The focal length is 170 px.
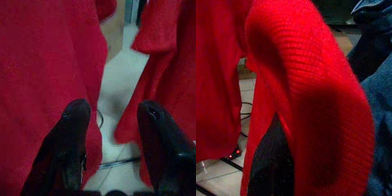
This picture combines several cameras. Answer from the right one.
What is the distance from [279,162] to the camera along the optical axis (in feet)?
0.191

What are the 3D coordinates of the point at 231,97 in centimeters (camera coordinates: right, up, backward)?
(-18.2, 0.1, -46.8)

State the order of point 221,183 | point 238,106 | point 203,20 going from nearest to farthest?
point 203,20
point 238,106
point 221,183

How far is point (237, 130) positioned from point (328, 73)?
0.570 m

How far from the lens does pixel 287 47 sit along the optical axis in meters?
0.056

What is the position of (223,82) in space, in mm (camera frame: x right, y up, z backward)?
(-185, 40, -419)

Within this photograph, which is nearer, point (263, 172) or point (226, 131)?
point (263, 172)

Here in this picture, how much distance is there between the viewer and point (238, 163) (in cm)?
79.3

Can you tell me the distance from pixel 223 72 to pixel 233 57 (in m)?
0.045

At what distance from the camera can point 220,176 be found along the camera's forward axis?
2.424ft

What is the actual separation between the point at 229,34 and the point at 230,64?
0.232 feet

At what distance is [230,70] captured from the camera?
40.3cm

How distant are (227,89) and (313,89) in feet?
1.407

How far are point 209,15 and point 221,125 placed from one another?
31.8 centimetres

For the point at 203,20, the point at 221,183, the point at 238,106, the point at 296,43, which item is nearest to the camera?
the point at 296,43

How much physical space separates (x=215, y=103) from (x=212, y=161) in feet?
1.570

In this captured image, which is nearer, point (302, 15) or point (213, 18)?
point (302, 15)

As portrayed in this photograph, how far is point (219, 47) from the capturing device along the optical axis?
362 millimetres

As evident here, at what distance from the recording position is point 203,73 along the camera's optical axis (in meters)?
0.376

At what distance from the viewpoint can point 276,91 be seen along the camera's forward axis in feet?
0.226

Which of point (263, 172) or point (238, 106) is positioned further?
point (238, 106)

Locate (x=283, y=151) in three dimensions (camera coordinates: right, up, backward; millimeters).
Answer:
(-4, -20, -61)

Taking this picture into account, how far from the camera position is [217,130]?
0.511 m
